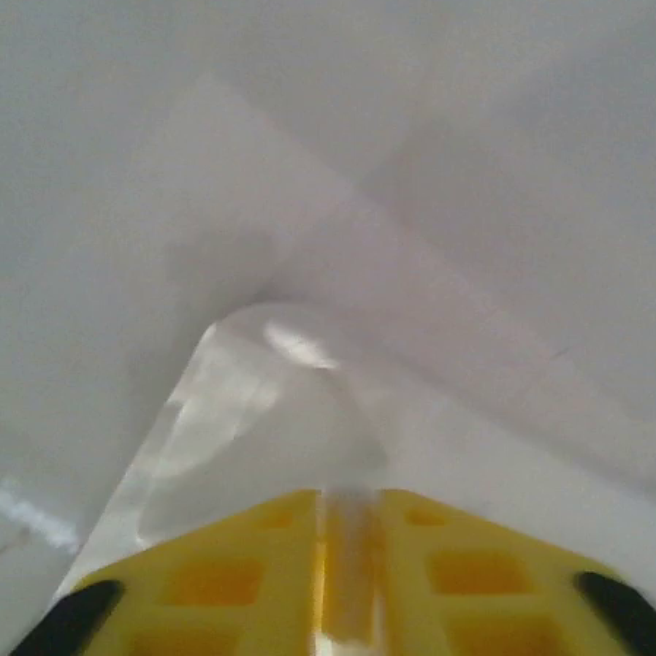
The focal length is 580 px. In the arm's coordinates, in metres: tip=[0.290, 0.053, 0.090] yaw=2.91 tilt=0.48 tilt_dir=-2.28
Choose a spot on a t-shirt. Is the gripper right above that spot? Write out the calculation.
T-shirt: pixel (288, 408)
Going straight down, the gripper lands at: (290, 420)
Offset right in the picture ~ 0.000 m
Offset up in the picture ~ 0.004 m
Picture right, in the arm's axes = (cos(yaw), sin(yaw)) = (cos(2.91), sin(2.91)) = (-0.973, 0.230)
Picture up, in the arm's axes = (-sin(yaw), cos(yaw)) = (-0.230, -0.973)
Move = offset right * picture right + offset up * picture up = 0.000 * (-0.973, 0.230) + 0.004 * (-0.230, -0.973) = (-0.001, -0.004) m
New position = tip + move = (0.290, 0.053) + (-0.001, -0.004) = (0.289, 0.049) m
Distance to move = sqrt((-0.001)**2 + (-0.004)**2) = 0.004 m
Lined up (within 0.02 m)? 0.004 < 0.02, so yes
